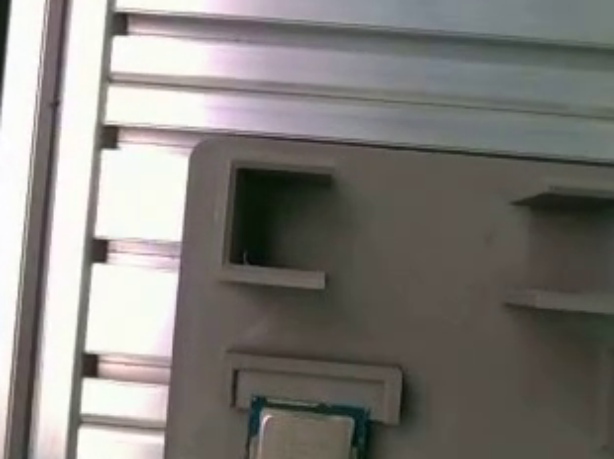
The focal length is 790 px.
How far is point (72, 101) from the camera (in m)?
0.28
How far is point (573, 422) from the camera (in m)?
0.26
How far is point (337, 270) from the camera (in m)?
0.26
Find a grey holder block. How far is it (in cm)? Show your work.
Pixel: (313, 380)
Endpoints: (230, 381), (400, 396)
Size in pixels = sqrt((400 - 230)^2 + (396 - 381)^2) = 171 px
Physical size ≈ 5.5 cm
Depth = focal length * physical size / size in pixels = 790 * 5.5 / 171 = 25.4 cm
